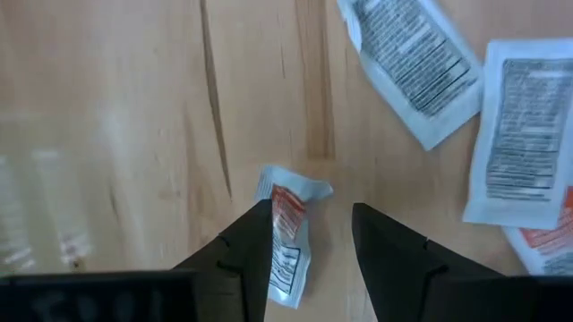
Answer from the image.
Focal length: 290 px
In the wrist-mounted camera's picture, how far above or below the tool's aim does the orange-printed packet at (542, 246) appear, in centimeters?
Moving 0.8 cm down aligns it.
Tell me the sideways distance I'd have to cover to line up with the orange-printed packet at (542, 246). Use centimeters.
For the orange-printed packet at (542, 246): 8.1 cm to the right.
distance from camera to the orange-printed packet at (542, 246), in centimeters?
10.4 cm, roughly.
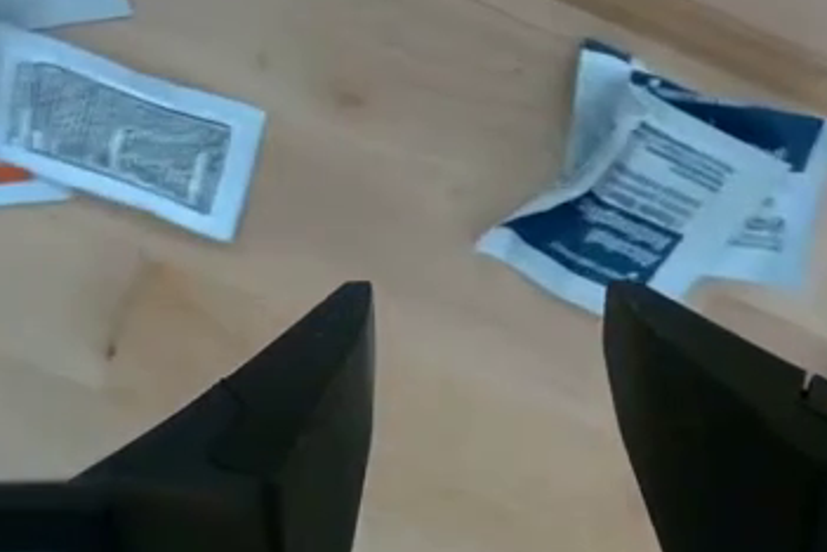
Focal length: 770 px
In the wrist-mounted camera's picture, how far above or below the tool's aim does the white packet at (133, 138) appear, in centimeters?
Moving 0.9 cm up aligns it.
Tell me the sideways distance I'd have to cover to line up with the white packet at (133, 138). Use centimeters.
For the white packet at (133, 138): 7.6 cm to the left.
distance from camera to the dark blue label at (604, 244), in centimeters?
16.4 cm, roughly.
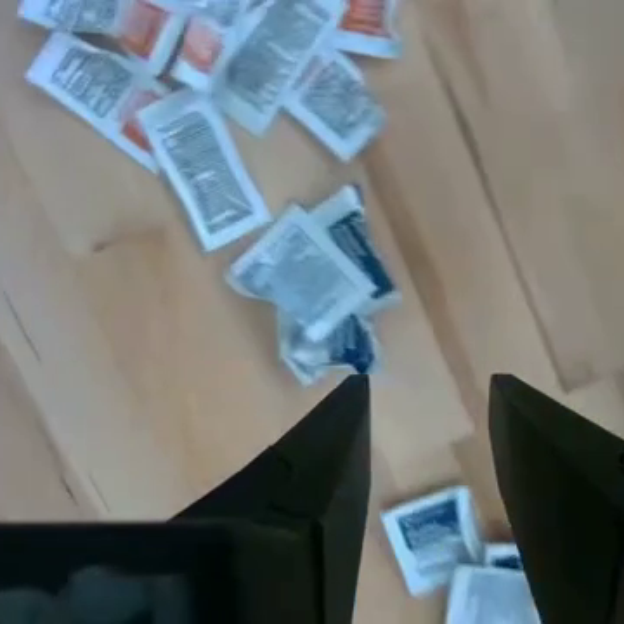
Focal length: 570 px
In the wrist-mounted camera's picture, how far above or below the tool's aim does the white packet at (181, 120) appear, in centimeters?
Moving 4.8 cm up aligns it.
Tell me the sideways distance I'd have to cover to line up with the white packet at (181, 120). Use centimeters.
For the white packet at (181, 120): 9.7 cm to the left.
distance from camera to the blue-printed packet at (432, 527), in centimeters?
26.7 cm, roughly.
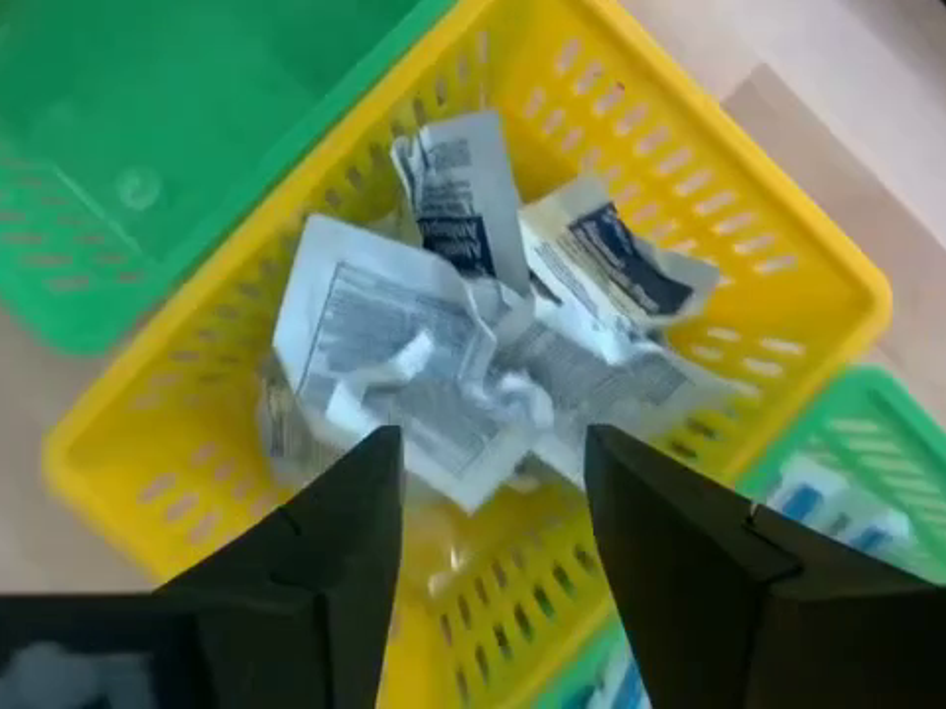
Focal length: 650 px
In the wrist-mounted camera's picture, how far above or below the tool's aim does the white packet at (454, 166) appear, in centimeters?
Moving 4.4 cm up aligns it.
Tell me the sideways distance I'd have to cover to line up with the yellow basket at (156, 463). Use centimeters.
For the yellow basket: 8.1 cm to the left.
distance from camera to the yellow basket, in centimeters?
15.5 cm, roughly.
